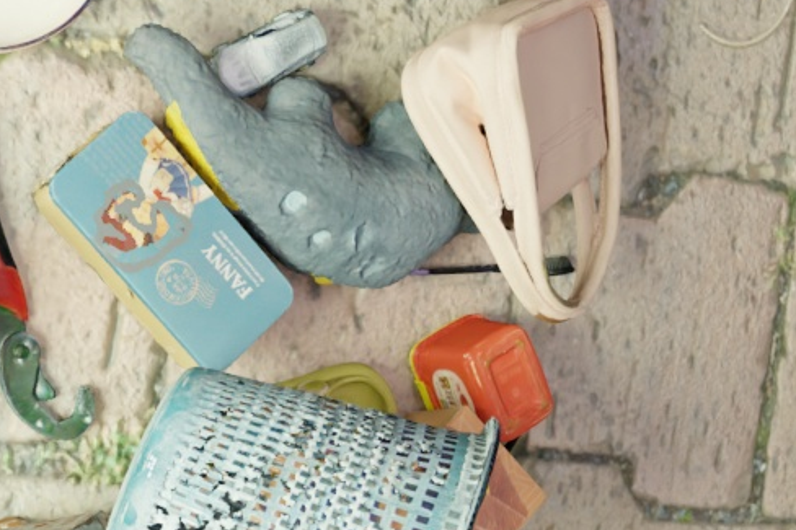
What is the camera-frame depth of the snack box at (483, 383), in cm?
112.2
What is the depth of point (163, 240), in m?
0.964
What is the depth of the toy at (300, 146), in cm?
104.9
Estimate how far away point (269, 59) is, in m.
1.028
